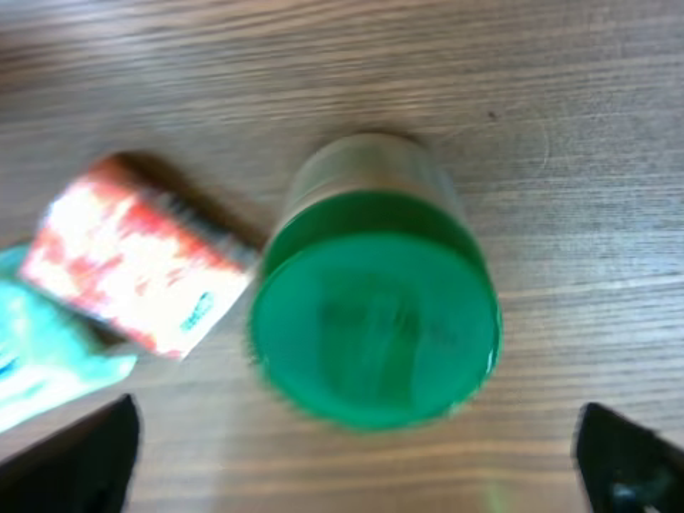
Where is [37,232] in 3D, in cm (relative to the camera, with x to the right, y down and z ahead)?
(-13.1, -1.0, 20.2)

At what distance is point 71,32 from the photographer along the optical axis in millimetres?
161

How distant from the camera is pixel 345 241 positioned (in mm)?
102

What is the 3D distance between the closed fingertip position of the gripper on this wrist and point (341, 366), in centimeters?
1.9

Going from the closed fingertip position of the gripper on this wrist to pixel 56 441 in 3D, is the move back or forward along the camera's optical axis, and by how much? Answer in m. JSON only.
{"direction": "back", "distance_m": 0.020}

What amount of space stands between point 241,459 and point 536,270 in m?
0.198

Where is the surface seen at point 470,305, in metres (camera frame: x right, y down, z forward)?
(0.030, 0.011, 0.106)

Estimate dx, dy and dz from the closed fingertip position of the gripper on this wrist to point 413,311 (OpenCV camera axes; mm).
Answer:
(14, -22, 11)

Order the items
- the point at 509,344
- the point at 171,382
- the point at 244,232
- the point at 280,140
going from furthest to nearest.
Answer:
the point at 171,382, the point at 509,344, the point at 244,232, the point at 280,140

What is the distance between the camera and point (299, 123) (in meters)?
0.172

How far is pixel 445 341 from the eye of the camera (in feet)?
0.358

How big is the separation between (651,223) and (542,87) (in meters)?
0.077

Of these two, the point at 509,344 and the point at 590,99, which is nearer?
the point at 590,99

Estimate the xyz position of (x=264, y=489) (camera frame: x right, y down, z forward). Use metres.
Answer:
(-0.048, 0.144, 0.287)

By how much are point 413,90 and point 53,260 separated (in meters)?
0.149

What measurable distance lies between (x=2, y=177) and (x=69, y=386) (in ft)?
0.309

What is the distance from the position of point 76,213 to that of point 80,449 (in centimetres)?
11.7

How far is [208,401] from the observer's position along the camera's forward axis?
249mm

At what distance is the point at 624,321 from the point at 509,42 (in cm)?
14.0

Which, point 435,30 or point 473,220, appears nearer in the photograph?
point 435,30

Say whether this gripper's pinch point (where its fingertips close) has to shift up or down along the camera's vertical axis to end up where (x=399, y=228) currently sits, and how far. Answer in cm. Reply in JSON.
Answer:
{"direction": "up", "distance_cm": 4.1}

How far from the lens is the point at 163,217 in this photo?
17.4 cm

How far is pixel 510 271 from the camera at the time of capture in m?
0.200

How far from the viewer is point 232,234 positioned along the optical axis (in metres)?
0.198

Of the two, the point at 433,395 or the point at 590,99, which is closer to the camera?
the point at 433,395

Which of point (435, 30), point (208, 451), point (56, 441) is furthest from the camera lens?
point (208, 451)

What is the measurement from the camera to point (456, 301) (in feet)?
0.347
